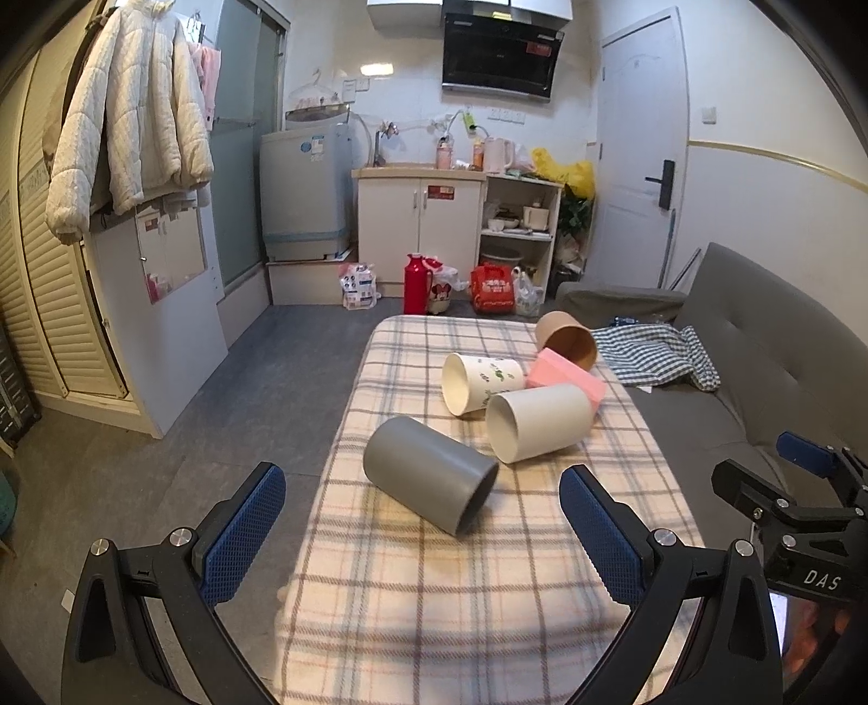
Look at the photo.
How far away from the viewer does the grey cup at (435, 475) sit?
I'd say 24.3 cm.
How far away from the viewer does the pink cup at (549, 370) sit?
I'd say 38.5 cm.
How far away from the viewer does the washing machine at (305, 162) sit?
I'd say 146.9 cm.
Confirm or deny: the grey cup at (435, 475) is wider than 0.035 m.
yep
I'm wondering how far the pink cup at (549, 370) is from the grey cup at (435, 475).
Best guess: 21.8 cm.
